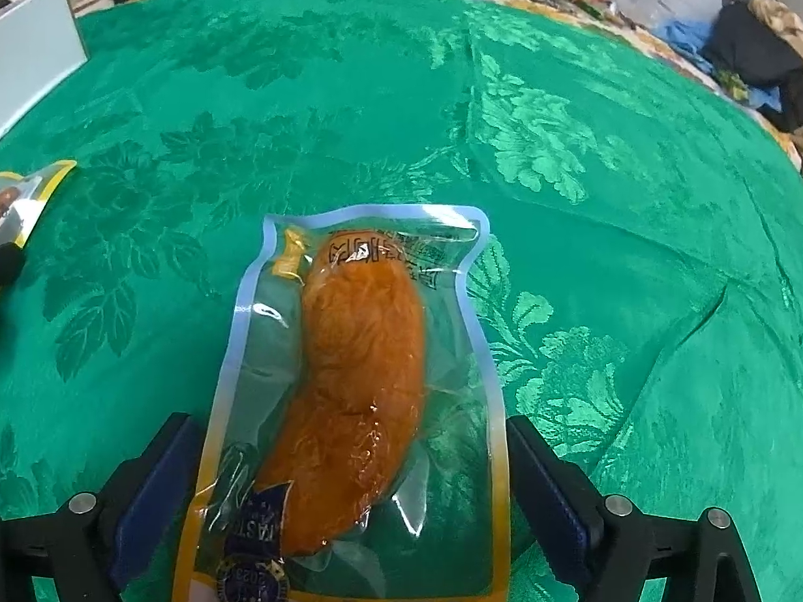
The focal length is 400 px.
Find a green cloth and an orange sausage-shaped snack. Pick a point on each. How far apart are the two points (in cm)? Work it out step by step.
Green cloth: pixel (651, 289), depth ≈ 14.0 cm
Orange sausage-shaped snack: pixel (354, 409), depth ≈ 10.2 cm
Offset across the image ≈ 13.8 cm
Depth offset = 14.0 − 10.2 = 3.8 cm
Total distance = √(offset across the image² + depth offset²) = √(13.8² + 3.8²) = 14.3 cm
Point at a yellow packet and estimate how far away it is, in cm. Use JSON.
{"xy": [2, 212], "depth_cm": 15.3}
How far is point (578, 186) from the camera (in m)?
0.171
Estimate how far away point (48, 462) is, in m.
0.109
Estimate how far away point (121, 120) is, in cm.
21.3
